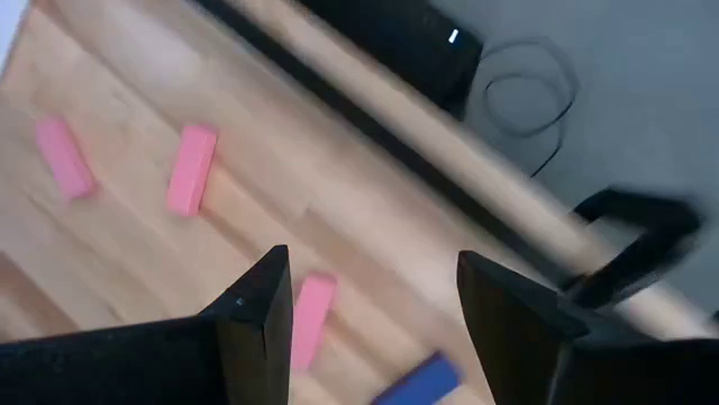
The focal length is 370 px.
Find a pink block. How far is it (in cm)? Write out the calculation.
Location: (188, 180)
Edges: (179, 214), (202, 127)
Apparent size = √((202 - 179)² + (214 - 127)²) = 90 px
True size ≈ 7.6 cm
Depth = focal length × true size / apparent size = 370 × 7.6 / 90 = 31.2 cm
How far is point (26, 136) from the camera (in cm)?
35.5
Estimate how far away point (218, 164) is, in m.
0.310
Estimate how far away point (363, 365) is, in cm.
29.5
